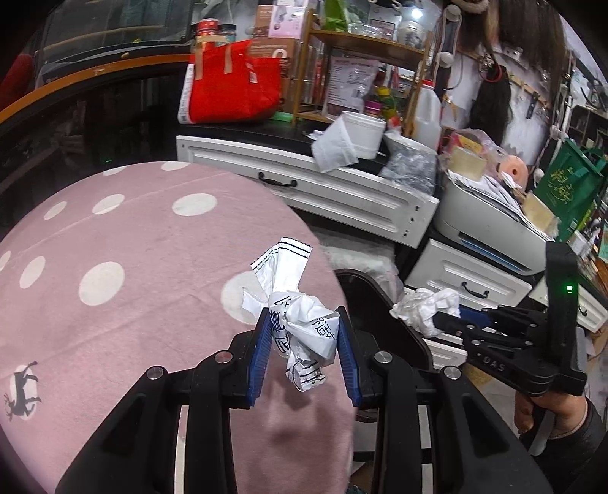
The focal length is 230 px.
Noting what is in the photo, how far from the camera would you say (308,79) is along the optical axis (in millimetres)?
723

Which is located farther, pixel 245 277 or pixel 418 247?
pixel 418 247

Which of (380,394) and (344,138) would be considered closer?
(380,394)

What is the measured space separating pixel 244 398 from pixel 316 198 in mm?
546

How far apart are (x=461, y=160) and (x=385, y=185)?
21.2cm

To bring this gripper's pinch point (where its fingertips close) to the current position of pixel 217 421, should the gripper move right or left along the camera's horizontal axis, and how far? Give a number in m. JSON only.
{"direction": "left", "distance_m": 0.023}

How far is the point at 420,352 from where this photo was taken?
37.8 centimetres

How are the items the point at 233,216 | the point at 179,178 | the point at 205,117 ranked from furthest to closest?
1. the point at 205,117
2. the point at 179,178
3. the point at 233,216

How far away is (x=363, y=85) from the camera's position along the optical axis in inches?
20.81

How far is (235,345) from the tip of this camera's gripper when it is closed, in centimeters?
5.2

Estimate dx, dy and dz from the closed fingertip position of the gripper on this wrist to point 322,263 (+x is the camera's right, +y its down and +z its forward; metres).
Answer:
(0.020, -0.025, 0.135)

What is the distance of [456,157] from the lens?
1.446ft

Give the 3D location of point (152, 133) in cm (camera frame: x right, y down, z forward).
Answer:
(-89.1, -71.1, 100.6)

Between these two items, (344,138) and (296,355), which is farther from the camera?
(344,138)

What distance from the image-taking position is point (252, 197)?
0.35m

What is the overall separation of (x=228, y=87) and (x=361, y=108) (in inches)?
15.11

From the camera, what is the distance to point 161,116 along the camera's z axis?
939 mm

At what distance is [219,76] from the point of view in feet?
1.57

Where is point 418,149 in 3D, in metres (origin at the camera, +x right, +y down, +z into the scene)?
(0.244, -0.226, 0.423)

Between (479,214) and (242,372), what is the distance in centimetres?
54.2

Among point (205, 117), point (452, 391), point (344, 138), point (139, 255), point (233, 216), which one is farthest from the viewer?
point (205, 117)

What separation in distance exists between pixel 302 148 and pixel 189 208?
1.070 ft

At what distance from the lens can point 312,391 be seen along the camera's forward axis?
0.519ft

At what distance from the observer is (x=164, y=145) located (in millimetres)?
1043

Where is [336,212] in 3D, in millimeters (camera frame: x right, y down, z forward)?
(80, -105, 573)

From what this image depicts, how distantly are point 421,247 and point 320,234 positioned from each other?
30.6cm

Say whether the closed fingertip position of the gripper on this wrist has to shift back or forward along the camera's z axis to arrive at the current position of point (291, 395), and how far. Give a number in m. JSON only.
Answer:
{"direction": "forward", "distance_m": 0.023}
